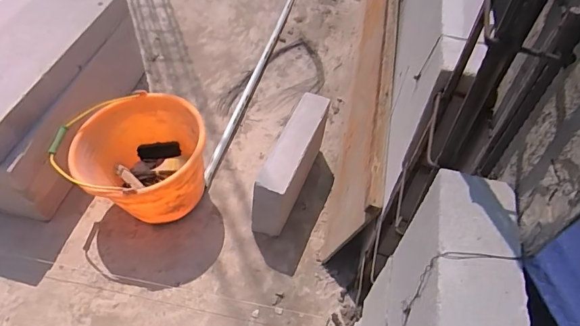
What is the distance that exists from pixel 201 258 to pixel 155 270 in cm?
10.6

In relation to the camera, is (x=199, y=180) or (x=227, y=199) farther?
(x=227, y=199)

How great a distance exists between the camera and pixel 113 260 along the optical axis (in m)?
0.97

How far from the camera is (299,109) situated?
108.2 cm

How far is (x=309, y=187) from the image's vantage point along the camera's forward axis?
113.3 cm

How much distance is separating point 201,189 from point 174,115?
7.80 inches

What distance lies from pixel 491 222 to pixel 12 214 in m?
1.05

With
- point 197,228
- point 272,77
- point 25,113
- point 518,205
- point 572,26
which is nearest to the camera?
point 572,26

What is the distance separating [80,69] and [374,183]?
773mm

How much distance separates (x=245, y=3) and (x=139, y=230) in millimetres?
1026

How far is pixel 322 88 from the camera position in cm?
135.6

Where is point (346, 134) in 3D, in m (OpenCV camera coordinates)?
(0.162, -0.081, 1.200)

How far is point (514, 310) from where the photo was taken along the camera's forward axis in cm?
33.6

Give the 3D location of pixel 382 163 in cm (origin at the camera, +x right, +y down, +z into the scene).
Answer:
(18.5, 0.1, 82.8)

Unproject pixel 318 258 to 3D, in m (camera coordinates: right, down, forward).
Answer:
(0.068, 0.232, 1.011)

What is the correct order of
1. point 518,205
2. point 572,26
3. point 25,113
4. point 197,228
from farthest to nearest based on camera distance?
point 197,228, point 25,113, point 518,205, point 572,26

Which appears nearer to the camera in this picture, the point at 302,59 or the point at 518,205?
the point at 518,205

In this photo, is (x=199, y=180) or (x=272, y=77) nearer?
(x=199, y=180)

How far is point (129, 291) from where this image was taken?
932mm

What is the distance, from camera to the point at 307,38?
1529 mm

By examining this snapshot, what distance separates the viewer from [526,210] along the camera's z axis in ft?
1.26

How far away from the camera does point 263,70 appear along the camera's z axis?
138.7cm

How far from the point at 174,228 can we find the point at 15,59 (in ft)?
1.73
